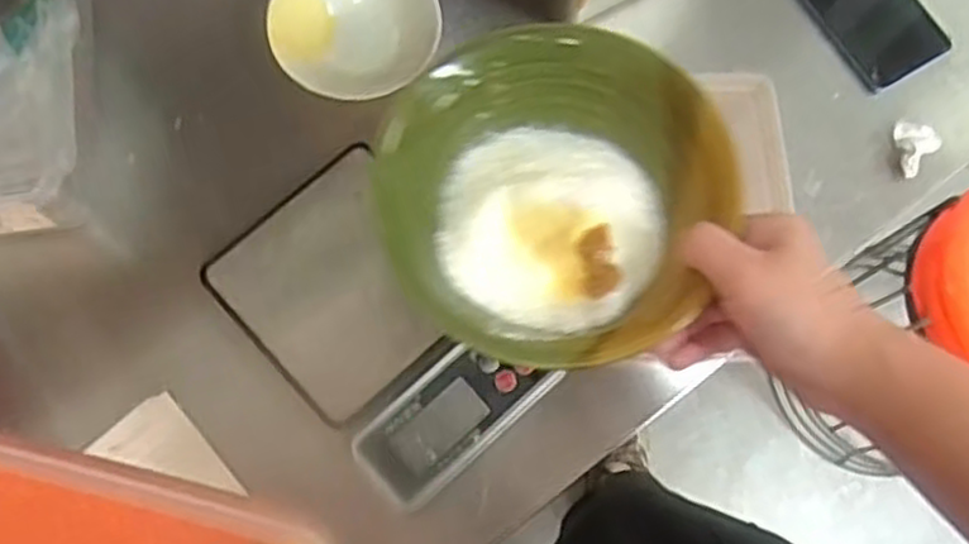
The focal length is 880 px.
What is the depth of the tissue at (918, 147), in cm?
65.2
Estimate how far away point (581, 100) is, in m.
0.457
